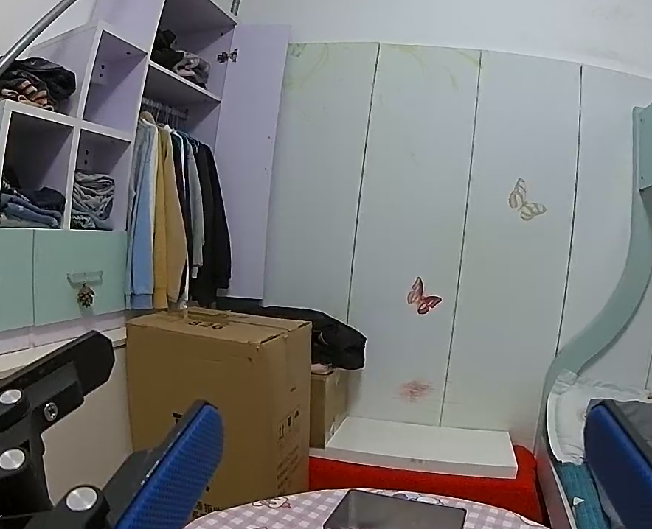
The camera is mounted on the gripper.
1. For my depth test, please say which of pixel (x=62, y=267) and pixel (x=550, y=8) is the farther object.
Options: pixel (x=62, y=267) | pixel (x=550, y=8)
pixel (x=550, y=8)
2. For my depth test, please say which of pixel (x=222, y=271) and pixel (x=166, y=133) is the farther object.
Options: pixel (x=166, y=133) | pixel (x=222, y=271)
pixel (x=222, y=271)
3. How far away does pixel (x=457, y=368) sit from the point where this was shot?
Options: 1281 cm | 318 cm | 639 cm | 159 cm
159 cm
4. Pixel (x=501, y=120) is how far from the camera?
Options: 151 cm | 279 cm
151 cm
